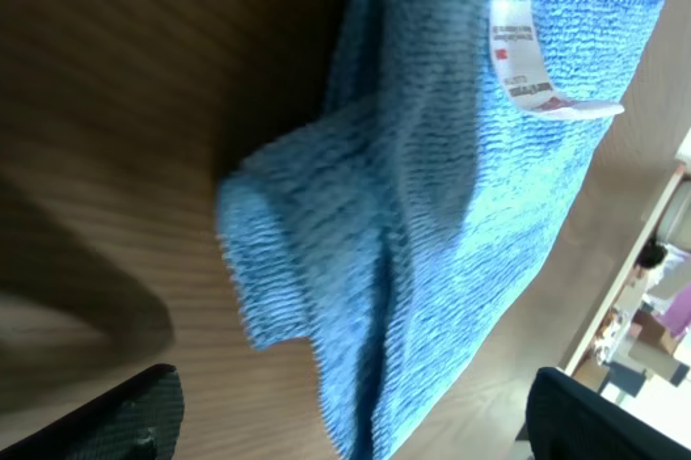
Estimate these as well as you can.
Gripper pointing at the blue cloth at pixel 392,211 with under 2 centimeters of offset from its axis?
No
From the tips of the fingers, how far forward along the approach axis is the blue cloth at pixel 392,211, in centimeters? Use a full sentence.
Looking down the gripper's axis, the fingertips are behind the blue cloth at pixel 392,211 by 1.3 centimeters.
